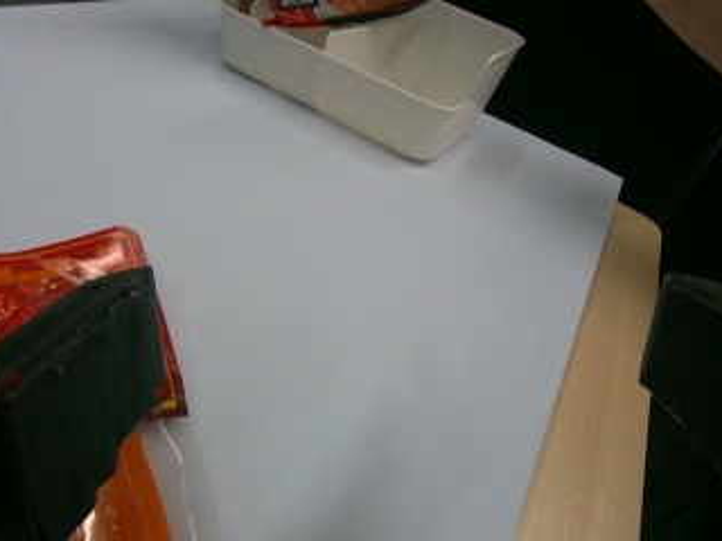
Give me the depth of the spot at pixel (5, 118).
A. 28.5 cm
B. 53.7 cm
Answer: A. 28.5 cm
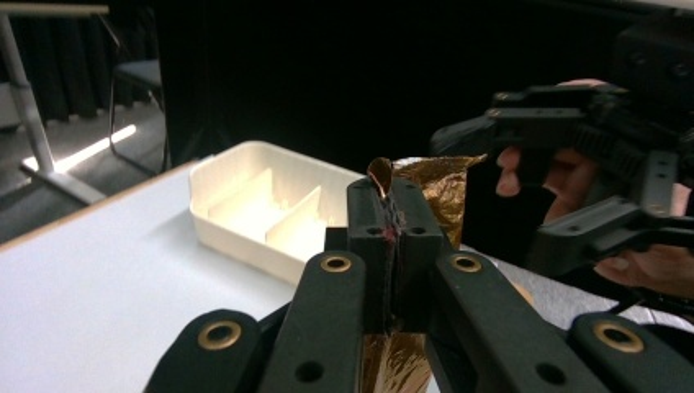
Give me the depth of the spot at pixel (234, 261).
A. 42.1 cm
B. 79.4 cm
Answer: A. 42.1 cm
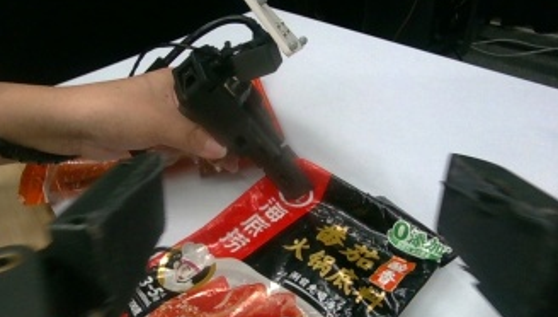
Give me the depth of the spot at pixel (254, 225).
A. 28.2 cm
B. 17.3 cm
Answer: A. 28.2 cm
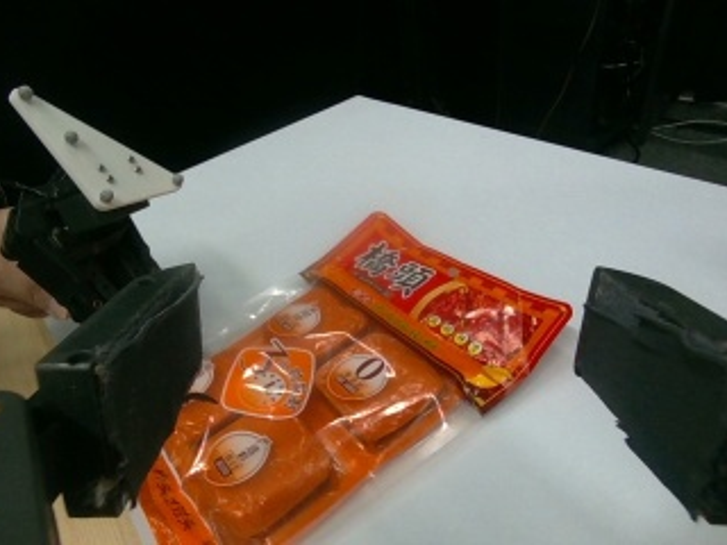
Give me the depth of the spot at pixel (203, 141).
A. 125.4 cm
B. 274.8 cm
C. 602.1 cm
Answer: A. 125.4 cm
